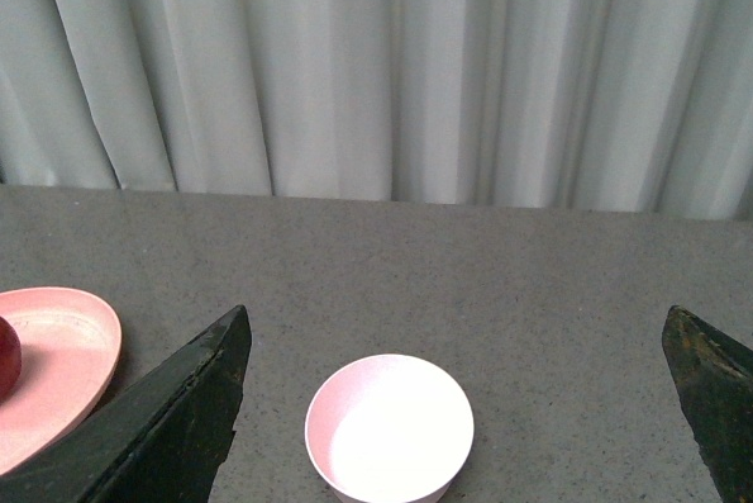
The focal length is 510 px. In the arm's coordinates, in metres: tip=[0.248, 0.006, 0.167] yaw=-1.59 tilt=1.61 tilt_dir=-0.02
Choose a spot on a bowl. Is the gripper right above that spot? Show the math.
Bowl: pixel (389, 428)
Spot straight below the gripper: below the image
Offset right in the image ~ -0.027 m
Offset up in the image ~ 0.199 m
Image right, in the arm's axes = (cos(yaw), sin(yaw)) = (cos(-1.59), sin(-1.59)) = (-0.019, -1.000)
Image up, in the arm's axes = (-sin(yaw), cos(yaw)) = (1.000, -0.019)
Move = offset right * image right + offset up * image up = -0.027 * (-0.019, -1.000) + 0.199 * (1.000, -0.019) = (0.200, 0.023) m
Goal = tip + move = (0.248, 0.006) + (0.200, 0.023) = (0.448, 0.029) m
Distance to move = sqrt(0.200**2 + 0.023**2) = 0.201 m
Lined up (within 0.02 m)? 0.201 >= 0.02, so no
